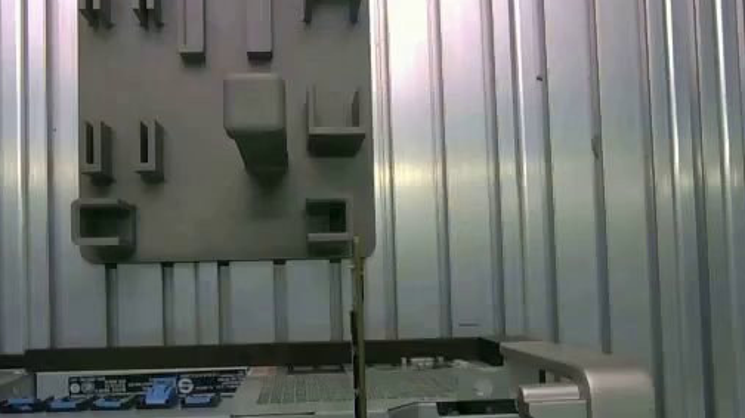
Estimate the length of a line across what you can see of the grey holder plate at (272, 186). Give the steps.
True size ~ 20.4 cm
Edges: (78, 108), (369, 101)
Size in pixels = sqrt((369 - 78)**2 + (108 - 101)**2) = 291 px
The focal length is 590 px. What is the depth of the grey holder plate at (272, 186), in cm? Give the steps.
Distance = focal length * true size / size in pixels = 590 * 20.4 / 291 = 41.4 cm
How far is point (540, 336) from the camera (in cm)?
42.4
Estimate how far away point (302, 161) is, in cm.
41.5
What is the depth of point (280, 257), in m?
0.41
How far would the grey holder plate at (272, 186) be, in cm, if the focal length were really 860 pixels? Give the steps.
Distance = focal length * true size / size in pixels = 860 * 20.4 / 291 = 60.3 cm
